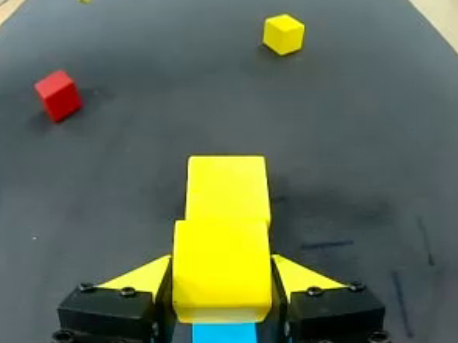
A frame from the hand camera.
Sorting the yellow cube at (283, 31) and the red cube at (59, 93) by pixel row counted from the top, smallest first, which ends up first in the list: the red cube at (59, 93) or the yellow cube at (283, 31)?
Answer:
the yellow cube
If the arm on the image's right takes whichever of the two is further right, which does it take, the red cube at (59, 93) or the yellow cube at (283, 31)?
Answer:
the yellow cube
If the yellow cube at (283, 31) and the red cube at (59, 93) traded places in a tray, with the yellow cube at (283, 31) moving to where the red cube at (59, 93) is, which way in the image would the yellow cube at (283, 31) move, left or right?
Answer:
left
